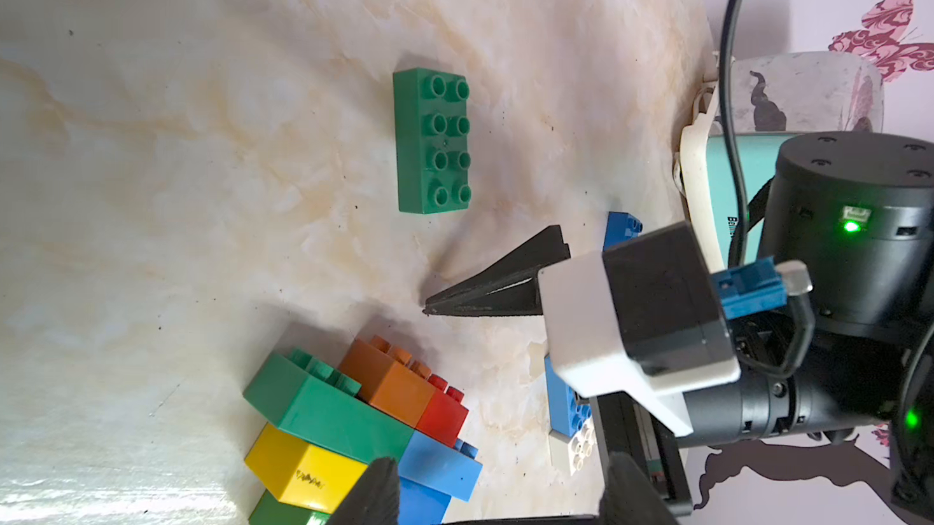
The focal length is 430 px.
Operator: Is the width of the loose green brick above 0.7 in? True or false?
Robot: true
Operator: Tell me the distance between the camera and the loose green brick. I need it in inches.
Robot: approx. 7.9 in
